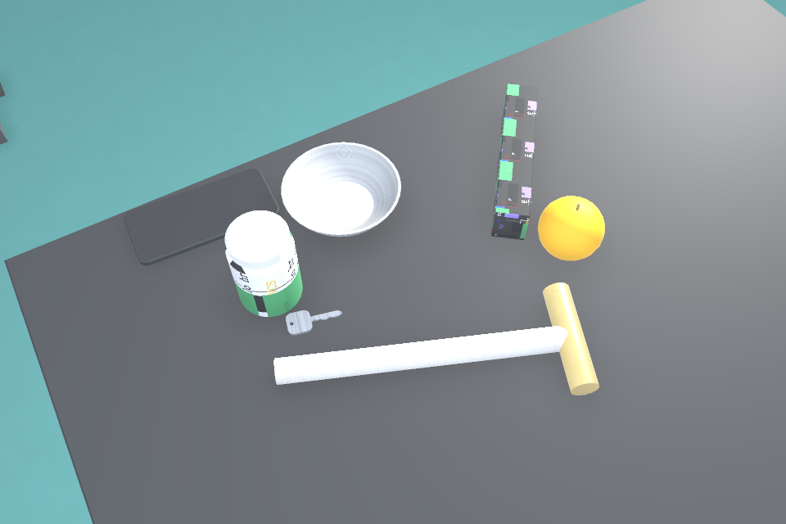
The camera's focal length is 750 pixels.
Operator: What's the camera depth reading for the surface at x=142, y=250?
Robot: 0.794 meters
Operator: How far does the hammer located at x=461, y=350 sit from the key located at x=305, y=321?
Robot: 0.160 meters
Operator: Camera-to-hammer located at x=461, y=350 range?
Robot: 0.709 meters
